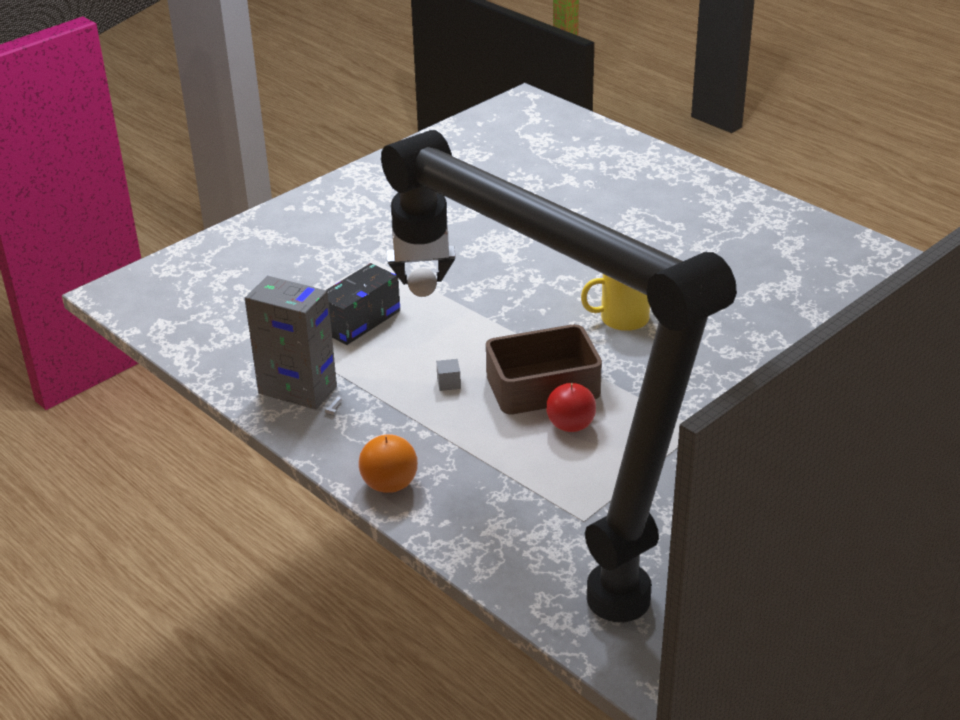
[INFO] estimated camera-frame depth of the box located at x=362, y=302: 2.24 m
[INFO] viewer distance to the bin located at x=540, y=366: 2.19 m
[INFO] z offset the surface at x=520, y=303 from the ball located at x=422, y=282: 0.44 m
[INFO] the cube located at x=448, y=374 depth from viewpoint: 2.14 m
